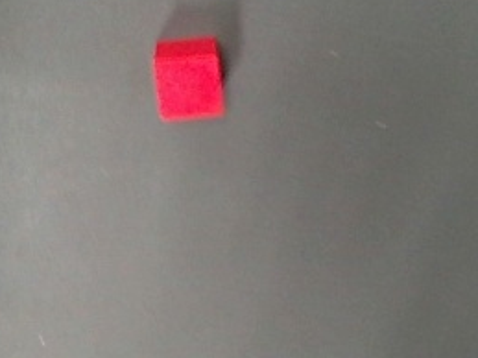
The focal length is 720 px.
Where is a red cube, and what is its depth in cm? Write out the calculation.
Pixel: (189, 82)
Endpoints: (183, 40), (193, 119)
Size in pixels = √((193 - 183)² + (119 - 40)²) = 80 px
Physical size ≈ 4.5 cm
Distance from the camera = focal length · physical size / size in pixels = 720 · 4.5 / 80 = 40.5 cm
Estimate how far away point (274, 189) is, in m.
0.473
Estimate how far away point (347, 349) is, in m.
0.545
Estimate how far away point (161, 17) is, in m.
0.413
